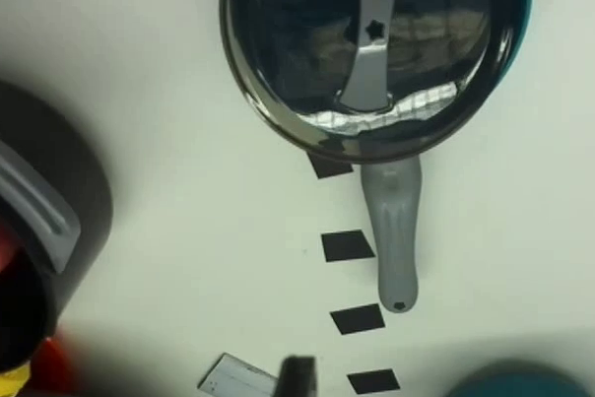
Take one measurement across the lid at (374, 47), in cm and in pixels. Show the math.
True size: about 11.3 cm
Edges: (226, 47), (513, 47)
Apparent size = 513 - 226 = 287 px
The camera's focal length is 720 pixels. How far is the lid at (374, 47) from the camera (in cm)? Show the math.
Distance from the camera = focal length * true size / apparent size = 720 * 11.3 / 287 = 28.3 cm
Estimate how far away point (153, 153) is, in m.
0.345
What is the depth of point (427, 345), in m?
0.419
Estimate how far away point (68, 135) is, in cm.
31.4
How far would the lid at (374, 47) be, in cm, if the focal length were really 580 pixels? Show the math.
Distance from the camera = focal length * true size / apparent size = 580 * 11.3 / 287 = 22.8 cm
